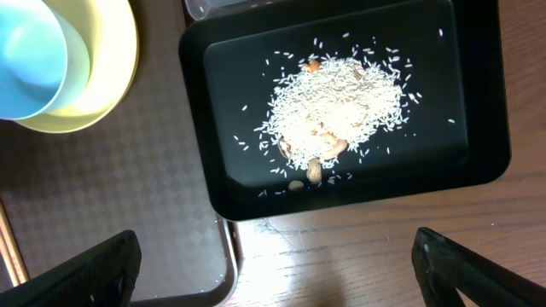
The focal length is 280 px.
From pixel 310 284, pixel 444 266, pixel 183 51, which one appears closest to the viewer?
pixel 444 266

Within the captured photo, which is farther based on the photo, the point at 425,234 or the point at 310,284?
the point at 310,284

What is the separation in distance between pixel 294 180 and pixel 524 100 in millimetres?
236

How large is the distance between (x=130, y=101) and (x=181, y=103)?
0.057m

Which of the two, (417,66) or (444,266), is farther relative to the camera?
(417,66)

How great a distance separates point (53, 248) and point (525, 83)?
0.543 m

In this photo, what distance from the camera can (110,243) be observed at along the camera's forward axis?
83mm

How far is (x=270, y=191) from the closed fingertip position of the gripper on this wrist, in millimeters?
203

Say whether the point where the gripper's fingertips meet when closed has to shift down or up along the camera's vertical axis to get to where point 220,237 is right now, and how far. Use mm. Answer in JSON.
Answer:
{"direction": "down", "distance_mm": 61}

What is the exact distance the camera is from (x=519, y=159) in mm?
273

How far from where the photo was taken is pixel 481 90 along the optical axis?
9.94 inches

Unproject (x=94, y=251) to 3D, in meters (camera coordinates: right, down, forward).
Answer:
(-0.050, 0.028, 0.078)

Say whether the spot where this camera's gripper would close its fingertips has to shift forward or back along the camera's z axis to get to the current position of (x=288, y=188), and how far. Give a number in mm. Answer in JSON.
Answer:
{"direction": "forward", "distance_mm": 200}

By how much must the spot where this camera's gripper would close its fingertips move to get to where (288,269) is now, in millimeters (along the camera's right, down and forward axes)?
(21, 96, 215)

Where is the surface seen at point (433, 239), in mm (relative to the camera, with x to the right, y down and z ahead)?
(48, 26, 81)

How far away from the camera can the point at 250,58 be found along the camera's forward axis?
11.05 inches

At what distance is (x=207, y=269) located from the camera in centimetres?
31.7

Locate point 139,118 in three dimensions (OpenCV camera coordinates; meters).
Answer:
(-0.142, -0.036, 0.299)

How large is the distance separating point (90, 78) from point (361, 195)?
30.8cm

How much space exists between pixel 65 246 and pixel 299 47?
0.354m

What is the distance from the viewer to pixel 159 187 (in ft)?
1.011

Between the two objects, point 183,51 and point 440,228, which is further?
point 440,228

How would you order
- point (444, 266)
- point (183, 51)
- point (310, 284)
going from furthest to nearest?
1. point (310, 284)
2. point (183, 51)
3. point (444, 266)

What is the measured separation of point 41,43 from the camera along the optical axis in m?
0.293

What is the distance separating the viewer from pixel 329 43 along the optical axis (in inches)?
10.70

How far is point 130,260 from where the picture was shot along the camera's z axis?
0.092 meters

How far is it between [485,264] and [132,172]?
1.044ft
